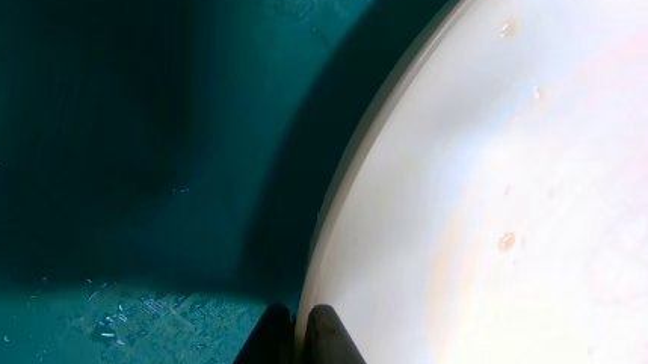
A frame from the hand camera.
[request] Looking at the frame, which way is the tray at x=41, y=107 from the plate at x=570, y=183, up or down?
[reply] Up
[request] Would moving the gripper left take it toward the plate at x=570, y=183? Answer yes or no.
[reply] No
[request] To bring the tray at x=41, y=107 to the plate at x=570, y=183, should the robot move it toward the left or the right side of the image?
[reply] Right
